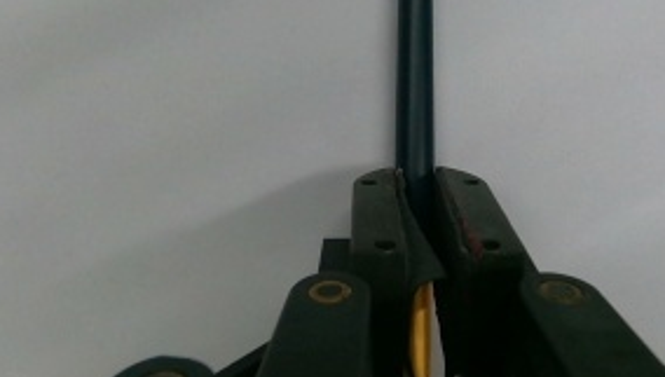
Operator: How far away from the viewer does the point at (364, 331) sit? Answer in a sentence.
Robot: Looking through the camera, the point at (364, 331) is about 6.0 cm away.
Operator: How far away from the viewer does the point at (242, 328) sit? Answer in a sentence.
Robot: Looking through the camera, the point at (242, 328) is about 10.8 cm away.
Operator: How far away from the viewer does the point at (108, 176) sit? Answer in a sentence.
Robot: Looking through the camera, the point at (108, 176) is about 10.8 cm away.
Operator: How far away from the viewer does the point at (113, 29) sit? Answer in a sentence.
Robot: Looking through the camera, the point at (113, 29) is about 10.7 cm away.
